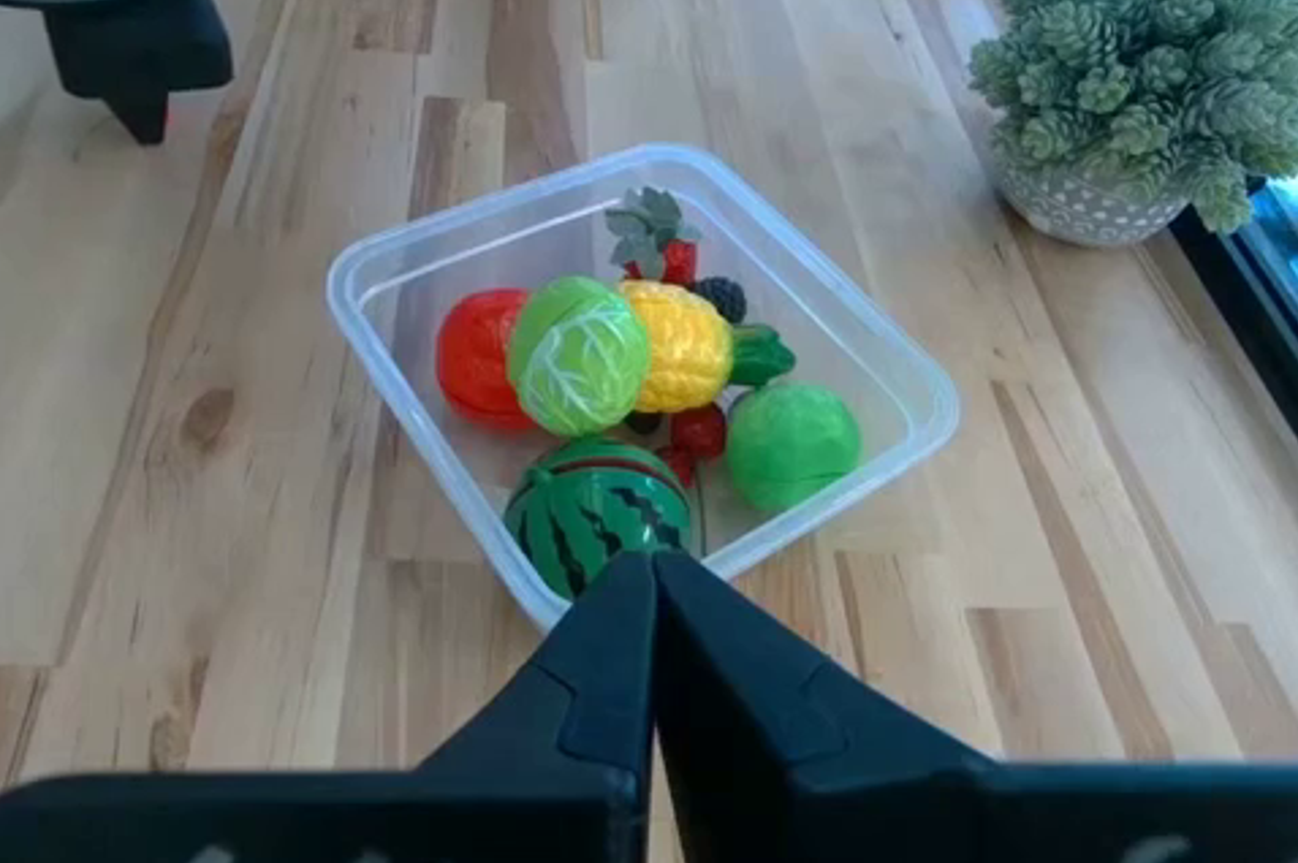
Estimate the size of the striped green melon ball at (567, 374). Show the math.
Real size: about 5.0 cm
Edge pixels: (542, 425), (610, 289)
Apparent size = sqrt((610 - 542)^2 + (425 - 289)^2) = 152 px
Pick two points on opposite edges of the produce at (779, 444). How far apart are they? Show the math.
Real size: about 4.9 cm
Edge pixels: (731, 475), (844, 405)
Apparent size = sqrt((844 - 731)^2 + (475 - 405)^2) = 133 px
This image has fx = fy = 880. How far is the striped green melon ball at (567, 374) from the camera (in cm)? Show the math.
Depth = focal length * real size / apparent size = 880 * 5.0 / 152 = 28.9 cm
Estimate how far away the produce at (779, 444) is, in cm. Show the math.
Depth = focal length * real size / apparent size = 880 * 4.9 / 133 = 32.4 cm
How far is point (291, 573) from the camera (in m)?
0.32
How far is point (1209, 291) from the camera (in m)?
0.48
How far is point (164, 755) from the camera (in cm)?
28.1
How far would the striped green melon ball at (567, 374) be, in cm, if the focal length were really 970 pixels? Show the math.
Depth = focal length * real size / apparent size = 970 * 5.0 / 152 = 31.9 cm
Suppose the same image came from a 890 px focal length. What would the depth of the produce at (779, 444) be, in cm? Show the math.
Depth = focal length * real size / apparent size = 890 * 4.9 / 133 = 32.8 cm
